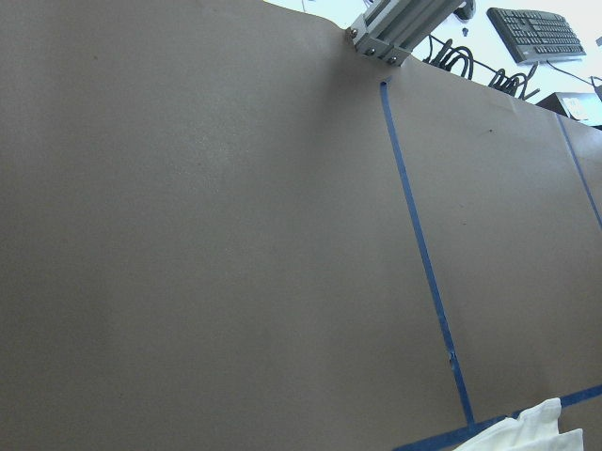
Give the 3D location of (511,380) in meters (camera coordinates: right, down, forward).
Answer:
(0.192, 0.140, 0.401)

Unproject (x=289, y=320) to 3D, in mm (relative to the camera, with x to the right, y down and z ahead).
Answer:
(-8, 64, 300)

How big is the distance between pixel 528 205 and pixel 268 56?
14.52 inches

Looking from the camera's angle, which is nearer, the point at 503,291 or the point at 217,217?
the point at 217,217

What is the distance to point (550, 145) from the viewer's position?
0.65 meters

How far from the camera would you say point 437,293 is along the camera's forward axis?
0.39 metres

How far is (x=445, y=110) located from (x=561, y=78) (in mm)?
759

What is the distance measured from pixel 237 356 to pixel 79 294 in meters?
0.10

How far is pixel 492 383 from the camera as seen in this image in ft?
1.27

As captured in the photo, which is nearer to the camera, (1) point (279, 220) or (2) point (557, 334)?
(1) point (279, 220)

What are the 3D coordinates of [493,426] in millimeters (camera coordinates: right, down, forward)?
(155, 161, 354)

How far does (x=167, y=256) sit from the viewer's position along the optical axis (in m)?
0.27

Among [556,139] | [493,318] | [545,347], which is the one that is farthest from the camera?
[556,139]

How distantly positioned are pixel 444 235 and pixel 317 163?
0.500 feet

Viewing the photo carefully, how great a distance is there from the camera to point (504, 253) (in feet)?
1.56

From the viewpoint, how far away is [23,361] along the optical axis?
212 mm

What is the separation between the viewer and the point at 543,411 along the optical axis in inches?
15.46

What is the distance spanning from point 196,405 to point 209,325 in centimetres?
4.6

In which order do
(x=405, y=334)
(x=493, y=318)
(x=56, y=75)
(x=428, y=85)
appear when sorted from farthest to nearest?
(x=428, y=85)
(x=493, y=318)
(x=405, y=334)
(x=56, y=75)

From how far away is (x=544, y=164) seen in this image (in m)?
0.61

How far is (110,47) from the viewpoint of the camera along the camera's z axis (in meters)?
0.31

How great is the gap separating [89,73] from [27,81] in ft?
0.12

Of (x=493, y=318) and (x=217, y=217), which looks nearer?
(x=217, y=217)
